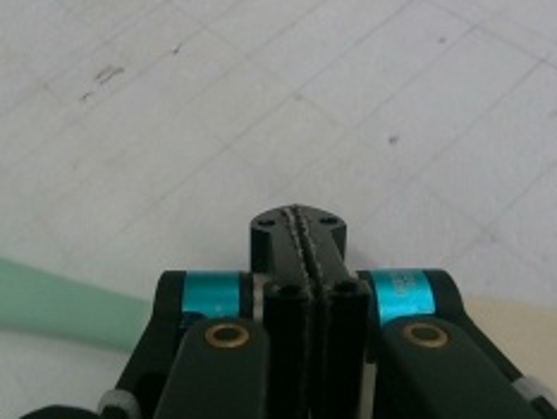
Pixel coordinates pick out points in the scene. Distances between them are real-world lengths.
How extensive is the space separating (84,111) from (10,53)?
39mm

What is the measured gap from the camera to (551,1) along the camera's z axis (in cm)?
14.0

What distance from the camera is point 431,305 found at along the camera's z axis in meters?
0.079

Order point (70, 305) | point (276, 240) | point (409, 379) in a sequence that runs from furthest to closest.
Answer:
1. point (70, 305)
2. point (276, 240)
3. point (409, 379)

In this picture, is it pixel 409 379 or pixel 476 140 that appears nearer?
pixel 409 379

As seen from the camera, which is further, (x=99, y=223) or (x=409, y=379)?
(x=99, y=223)

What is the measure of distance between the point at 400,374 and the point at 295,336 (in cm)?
1.7

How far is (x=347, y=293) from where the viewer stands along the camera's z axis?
0.246 feet

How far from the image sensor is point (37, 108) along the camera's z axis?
0.464 feet

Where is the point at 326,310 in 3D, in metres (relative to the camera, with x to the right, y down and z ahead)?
(0.007, 0.014, 0.075)

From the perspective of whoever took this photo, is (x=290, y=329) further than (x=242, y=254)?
No

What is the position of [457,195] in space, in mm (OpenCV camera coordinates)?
(38, -3, 113)

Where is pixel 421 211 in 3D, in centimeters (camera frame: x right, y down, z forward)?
(3.0, 0.1, 11.2)

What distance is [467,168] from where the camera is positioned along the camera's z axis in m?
0.116

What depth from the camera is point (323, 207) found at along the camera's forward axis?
0.380ft

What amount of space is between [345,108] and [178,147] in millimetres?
42

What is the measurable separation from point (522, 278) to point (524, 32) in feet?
0.221

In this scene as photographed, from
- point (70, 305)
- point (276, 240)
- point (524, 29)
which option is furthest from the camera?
point (524, 29)

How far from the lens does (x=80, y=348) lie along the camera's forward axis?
11.0 centimetres

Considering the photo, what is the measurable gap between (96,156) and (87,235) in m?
0.022

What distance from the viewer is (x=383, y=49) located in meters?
0.138

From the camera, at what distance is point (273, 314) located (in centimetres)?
7.5
